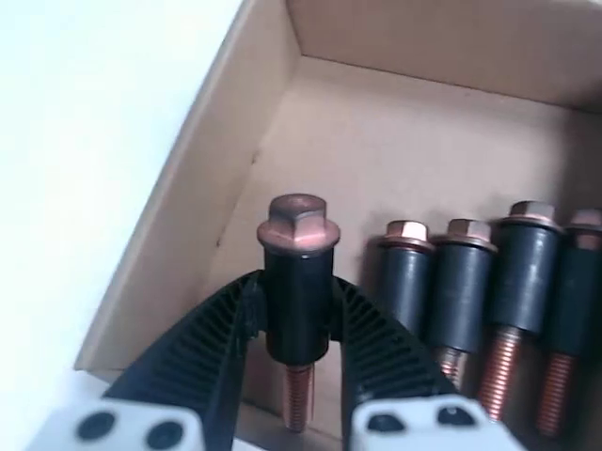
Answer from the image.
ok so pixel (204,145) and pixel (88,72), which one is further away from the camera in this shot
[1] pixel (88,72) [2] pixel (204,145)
[1] pixel (88,72)
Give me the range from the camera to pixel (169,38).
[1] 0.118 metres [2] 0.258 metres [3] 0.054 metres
[2] 0.258 metres
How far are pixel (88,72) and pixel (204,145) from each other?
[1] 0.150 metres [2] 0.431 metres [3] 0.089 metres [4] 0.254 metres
[1] 0.150 metres
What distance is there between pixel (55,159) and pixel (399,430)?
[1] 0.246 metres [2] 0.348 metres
[1] 0.246 metres
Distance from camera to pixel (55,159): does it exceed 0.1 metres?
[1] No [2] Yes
[2] Yes
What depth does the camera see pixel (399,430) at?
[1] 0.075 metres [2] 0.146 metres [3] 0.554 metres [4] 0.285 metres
[1] 0.075 metres
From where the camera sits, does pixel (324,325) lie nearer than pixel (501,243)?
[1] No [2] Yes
[2] Yes
